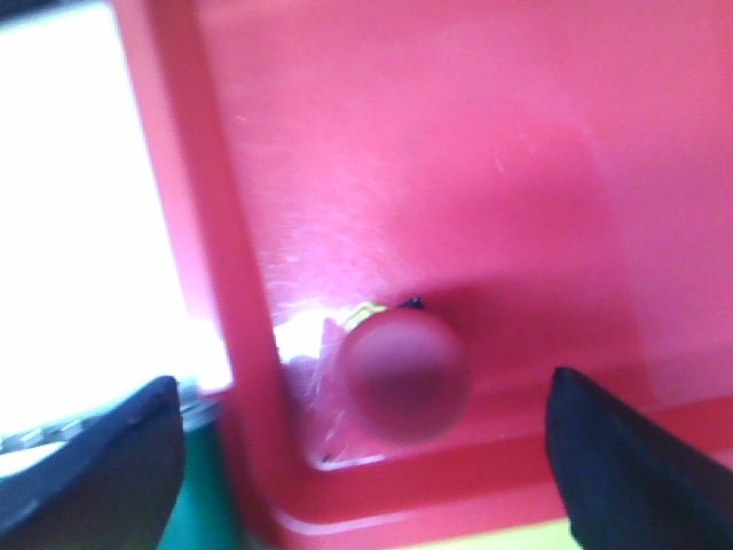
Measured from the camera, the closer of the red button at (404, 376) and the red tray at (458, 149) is the red button.
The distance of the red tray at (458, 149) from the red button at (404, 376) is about 4 inches.
